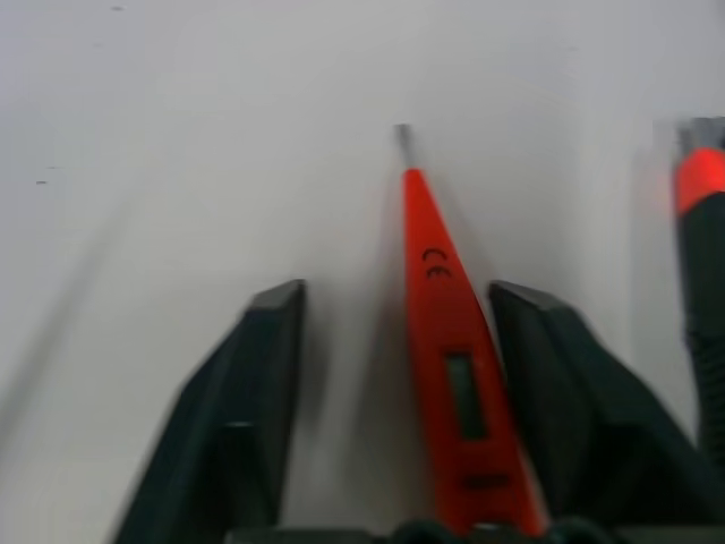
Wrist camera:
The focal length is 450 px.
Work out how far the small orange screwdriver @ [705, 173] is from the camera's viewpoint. It's 11.9 cm away.
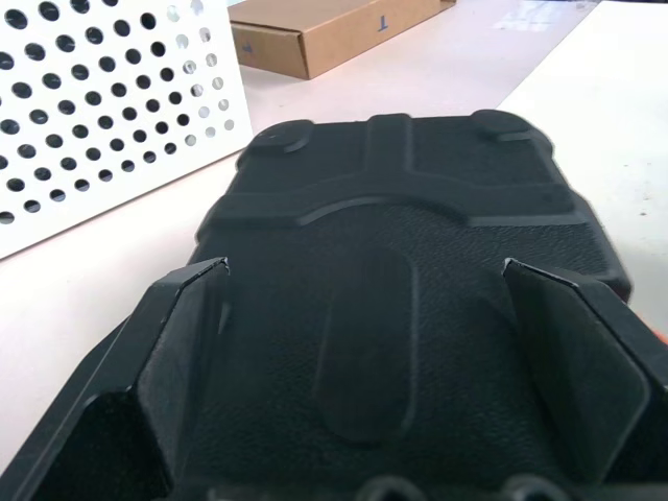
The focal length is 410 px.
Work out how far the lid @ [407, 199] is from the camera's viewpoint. It's 12.4 cm away.
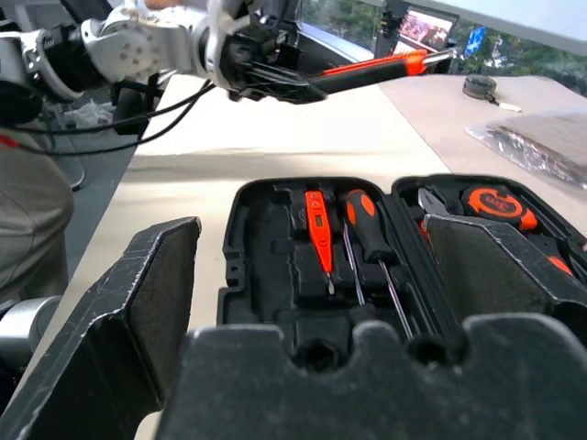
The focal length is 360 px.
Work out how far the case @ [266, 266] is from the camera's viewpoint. It's 28.2 cm away.
